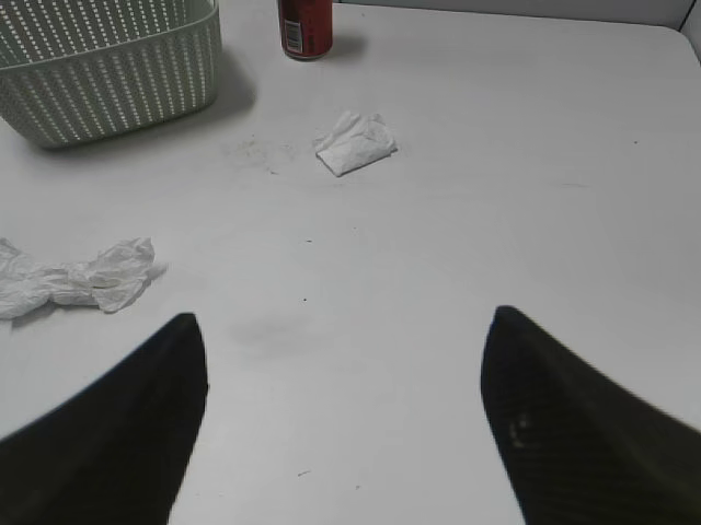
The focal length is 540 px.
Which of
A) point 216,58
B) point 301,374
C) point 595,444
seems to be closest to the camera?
point 595,444

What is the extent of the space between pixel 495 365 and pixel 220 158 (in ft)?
1.29

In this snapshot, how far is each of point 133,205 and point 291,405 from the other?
8.49 inches

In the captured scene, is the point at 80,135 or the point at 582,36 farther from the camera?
the point at 582,36

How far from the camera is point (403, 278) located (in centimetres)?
38.5

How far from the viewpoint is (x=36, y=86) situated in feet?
1.34

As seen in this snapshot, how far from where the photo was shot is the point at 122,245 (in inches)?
14.73

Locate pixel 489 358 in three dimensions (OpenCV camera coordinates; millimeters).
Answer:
(30, 25, 118)

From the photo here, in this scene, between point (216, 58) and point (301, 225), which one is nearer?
point (301, 225)

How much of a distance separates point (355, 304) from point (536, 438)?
277 millimetres

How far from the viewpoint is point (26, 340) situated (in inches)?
13.99

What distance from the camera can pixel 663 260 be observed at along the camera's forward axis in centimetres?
39.4

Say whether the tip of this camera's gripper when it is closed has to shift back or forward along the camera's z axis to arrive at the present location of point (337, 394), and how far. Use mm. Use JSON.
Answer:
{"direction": "forward", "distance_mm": 210}

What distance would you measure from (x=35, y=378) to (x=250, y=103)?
29.6 centimetres

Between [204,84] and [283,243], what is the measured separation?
17.6 cm

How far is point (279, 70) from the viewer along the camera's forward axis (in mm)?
545

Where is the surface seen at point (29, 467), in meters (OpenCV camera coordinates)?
(-0.039, 0.027, 0.066)

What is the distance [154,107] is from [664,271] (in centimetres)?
42.5

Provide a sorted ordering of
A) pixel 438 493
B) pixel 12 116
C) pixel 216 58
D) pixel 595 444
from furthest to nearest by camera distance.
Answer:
pixel 216 58 > pixel 12 116 > pixel 438 493 > pixel 595 444

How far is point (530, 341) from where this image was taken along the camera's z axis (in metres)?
0.10

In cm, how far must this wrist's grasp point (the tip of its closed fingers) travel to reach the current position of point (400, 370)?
22.9

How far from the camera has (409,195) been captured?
0.44 m

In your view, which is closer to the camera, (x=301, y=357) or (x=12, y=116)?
(x=301, y=357)

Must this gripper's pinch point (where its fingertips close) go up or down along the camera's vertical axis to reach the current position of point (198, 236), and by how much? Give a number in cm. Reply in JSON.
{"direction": "up", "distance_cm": 3.0}

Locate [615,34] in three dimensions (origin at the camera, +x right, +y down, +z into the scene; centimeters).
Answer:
(28.2, -22.4, 58.3)

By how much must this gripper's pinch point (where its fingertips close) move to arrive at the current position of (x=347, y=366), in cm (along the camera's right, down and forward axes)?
(-0.2, 5.4, 22.1)

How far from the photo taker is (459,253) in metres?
0.40
